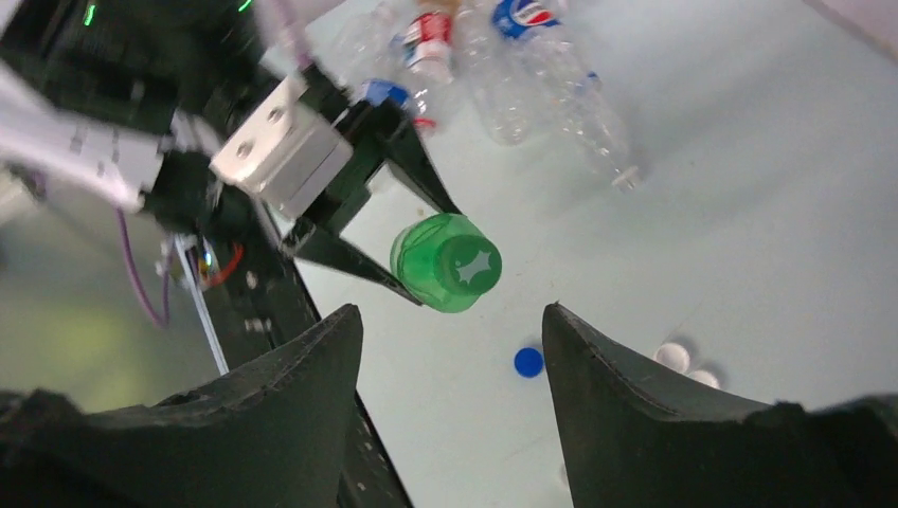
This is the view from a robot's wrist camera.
1. Which would a lidar pulse from the camera bounce back from sooner: the green bottle at x=444, y=256 or the blue cap at x=528, y=359?
the green bottle
2. Suppose a laser rangefinder on the camera measures both. Which reflection returns sooner, the green bottle at x=444, y=256 or the blue cap at x=528, y=359?
the green bottle
